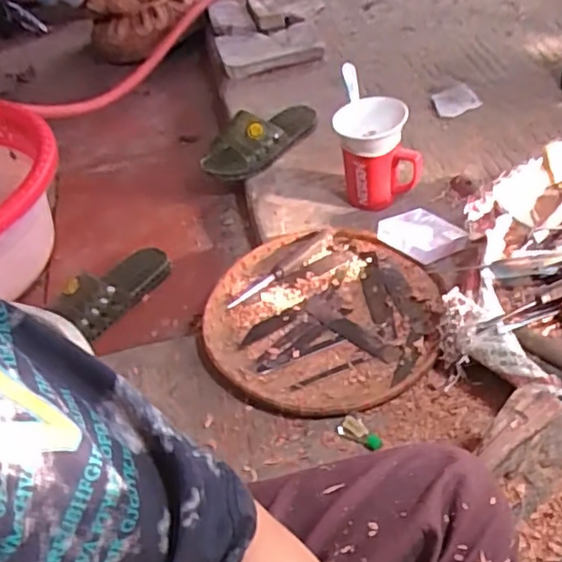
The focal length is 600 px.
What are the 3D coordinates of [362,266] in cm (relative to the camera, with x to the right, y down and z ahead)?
(11.2, -1.0, 79.9)

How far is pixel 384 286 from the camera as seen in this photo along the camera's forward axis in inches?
29.82

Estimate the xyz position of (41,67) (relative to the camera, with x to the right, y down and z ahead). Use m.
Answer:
(-0.535, -0.458, 1.570)

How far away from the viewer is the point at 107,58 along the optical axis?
1.569 metres

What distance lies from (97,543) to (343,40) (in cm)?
132.1

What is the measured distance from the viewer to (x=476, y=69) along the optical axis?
1.167m

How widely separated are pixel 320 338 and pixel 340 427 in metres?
0.138

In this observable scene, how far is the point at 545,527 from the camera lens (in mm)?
444

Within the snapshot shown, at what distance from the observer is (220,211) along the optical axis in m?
1.028

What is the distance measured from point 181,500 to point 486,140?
931mm

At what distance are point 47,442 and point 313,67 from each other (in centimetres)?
120.8

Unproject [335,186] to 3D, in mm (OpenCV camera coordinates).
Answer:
(90, -130, 958)

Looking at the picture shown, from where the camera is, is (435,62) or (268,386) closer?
(268,386)

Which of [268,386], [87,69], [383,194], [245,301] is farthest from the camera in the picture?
[87,69]

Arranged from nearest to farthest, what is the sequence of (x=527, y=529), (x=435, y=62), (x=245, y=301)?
1. (x=527, y=529)
2. (x=245, y=301)
3. (x=435, y=62)

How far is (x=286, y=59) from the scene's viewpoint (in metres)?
1.306

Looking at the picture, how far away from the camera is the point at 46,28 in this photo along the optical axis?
1.683m

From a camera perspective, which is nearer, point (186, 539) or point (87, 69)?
point (186, 539)

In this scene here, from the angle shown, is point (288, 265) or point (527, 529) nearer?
point (527, 529)

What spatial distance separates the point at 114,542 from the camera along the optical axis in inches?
7.36

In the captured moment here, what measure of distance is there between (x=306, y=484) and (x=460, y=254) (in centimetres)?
48.9

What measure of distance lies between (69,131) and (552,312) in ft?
3.434

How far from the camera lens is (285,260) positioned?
82.1 centimetres
